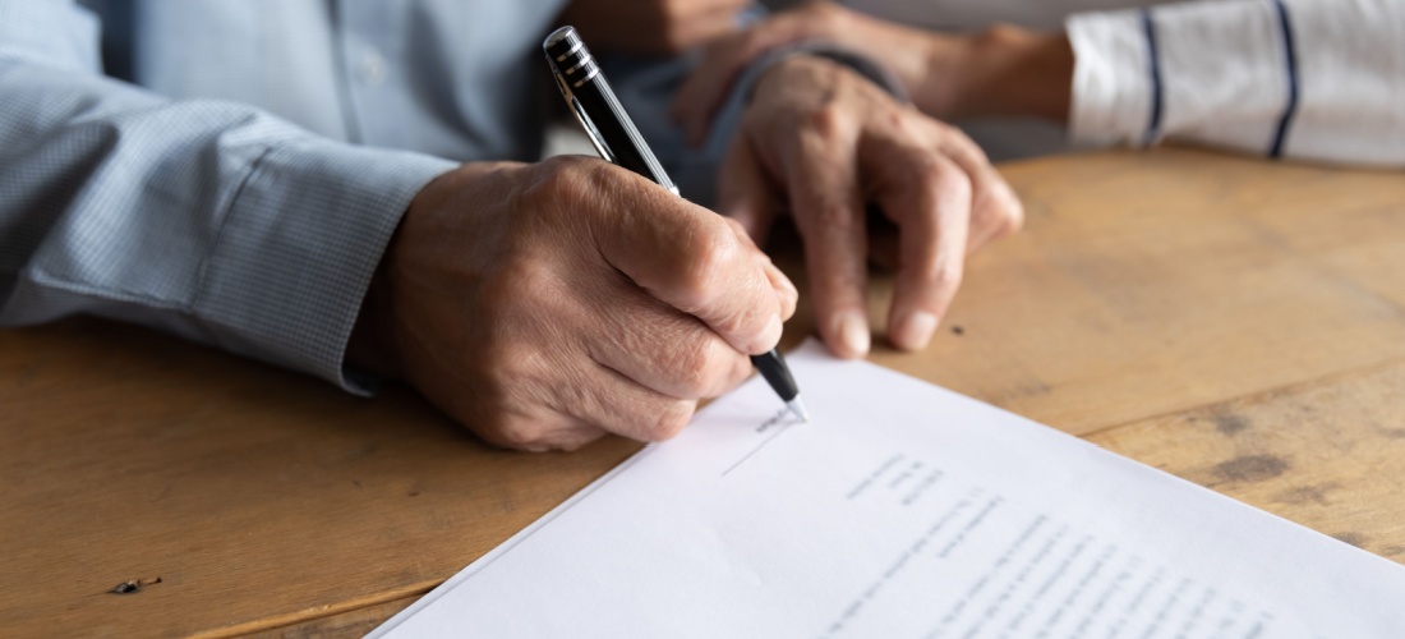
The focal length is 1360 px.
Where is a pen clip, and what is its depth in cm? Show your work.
Pixel: (584, 118)
Edges: (552, 65), (612, 161)
Size in the image = sqrt((612 - 552)^2 + (161 - 65)^2) = 113 px
True size: about 3.3 cm
Distance from the camera = focal length * true size / size in the image = 1360 * 3.3 / 113 = 39.7 cm
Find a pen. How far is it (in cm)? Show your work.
Pixel: (634, 156)
Edges: (552, 32), (809, 421)
Size in the image = sqrt((809 - 552)^2 + (421 - 32)^2) = 466 px
True size: about 13.2 cm
Distance from the camera = focal length * true size / size in the image = 1360 * 13.2 / 466 = 38.5 cm
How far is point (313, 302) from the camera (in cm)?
41.4
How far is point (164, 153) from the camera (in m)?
0.438
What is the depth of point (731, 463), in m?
0.384
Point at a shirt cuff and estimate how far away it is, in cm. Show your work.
Pixel: (305, 251)
Edges: (247, 354), (369, 150)
Size in the image = sqrt((369 - 247)^2 + (354 - 150)^2) = 238 px
True size: about 7.4 cm
Distance from the camera = focal length * true size / size in the image = 1360 * 7.4 / 238 = 42.3 cm
